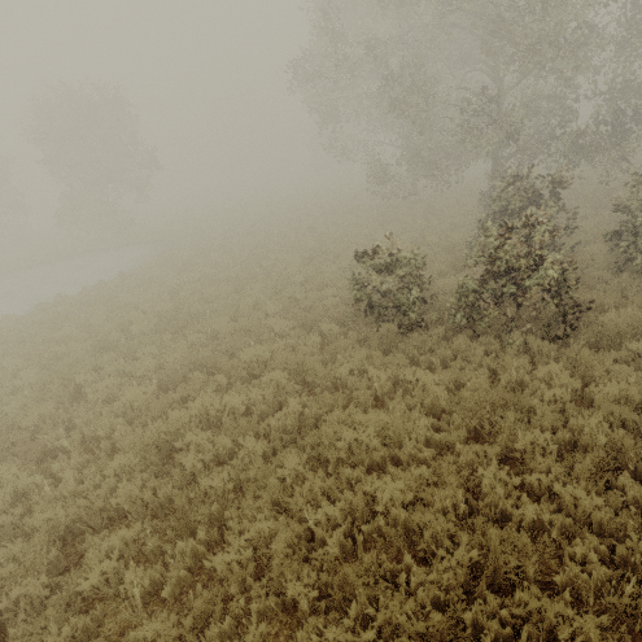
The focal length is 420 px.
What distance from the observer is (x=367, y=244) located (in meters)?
18.1

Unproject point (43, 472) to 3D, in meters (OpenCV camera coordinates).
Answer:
(-4.87, 2.67, 7.94)

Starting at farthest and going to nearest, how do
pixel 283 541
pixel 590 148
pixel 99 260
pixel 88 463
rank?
1. pixel 99 260
2. pixel 590 148
3. pixel 88 463
4. pixel 283 541

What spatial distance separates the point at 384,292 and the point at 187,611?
7.14m

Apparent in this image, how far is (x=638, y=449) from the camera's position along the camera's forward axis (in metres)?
5.20

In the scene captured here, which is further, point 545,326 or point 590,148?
point 590,148

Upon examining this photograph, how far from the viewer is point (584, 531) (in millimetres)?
4723

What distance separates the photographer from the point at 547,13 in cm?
1306

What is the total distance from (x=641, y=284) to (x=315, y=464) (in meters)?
8.83

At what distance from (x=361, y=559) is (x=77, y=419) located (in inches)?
269

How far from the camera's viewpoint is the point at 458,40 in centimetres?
1997

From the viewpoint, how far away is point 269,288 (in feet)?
47.4

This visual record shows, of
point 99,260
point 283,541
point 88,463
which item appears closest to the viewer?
point 283,541

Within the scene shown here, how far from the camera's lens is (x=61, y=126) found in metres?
31.6

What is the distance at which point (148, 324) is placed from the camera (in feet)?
45.8

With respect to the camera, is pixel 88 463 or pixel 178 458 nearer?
pixel 178 458

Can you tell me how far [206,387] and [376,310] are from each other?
4.80 metres

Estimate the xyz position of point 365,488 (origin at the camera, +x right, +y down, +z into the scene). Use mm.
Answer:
(621, 2250, 5694)

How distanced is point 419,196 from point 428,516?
990 inches

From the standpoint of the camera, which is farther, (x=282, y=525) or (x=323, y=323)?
(x=323, y=323)

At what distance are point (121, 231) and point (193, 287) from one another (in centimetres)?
2158

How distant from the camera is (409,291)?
31.7 feet
